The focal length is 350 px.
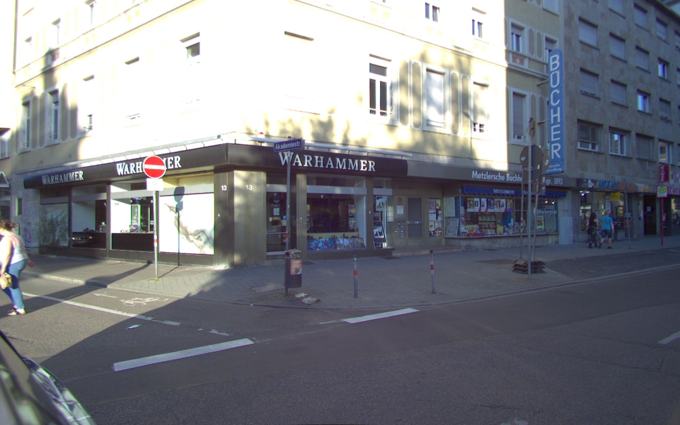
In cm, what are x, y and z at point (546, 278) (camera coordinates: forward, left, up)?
(931, -558, -173)

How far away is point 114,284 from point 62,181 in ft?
28.3

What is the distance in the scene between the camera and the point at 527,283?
8.66 metres

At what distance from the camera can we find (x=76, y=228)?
623 inches

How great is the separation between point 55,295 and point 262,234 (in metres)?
5.21

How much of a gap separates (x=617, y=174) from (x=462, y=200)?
1362cm

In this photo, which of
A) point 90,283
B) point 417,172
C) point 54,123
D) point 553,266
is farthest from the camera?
point 54,123

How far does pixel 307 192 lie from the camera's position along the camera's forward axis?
464 inches

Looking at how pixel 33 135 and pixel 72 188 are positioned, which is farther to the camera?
pixel 33 135

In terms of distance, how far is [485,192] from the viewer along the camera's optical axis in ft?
51.7

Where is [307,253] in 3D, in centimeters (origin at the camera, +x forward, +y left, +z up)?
(1185, 90, -139)

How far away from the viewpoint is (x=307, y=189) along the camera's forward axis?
1181 centimetres

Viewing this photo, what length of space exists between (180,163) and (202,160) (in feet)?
2.87

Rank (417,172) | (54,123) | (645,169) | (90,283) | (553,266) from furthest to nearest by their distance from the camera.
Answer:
1. (645,169)
2. (54,123)
3. (417,172)
4. (553,266)
5. (90,283)

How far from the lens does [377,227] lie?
1364 centimetres

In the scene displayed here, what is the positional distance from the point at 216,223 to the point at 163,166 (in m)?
2.24

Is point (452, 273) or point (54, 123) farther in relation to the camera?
point (54, 123)

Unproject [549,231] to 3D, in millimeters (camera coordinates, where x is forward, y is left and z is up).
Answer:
(18601, -11303, -1008)

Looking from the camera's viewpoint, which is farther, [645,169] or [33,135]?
[645,169]

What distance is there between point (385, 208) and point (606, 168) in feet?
52.4

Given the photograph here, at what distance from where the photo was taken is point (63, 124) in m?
16.2

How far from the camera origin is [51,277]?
10670 mm

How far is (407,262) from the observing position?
39.8 feet
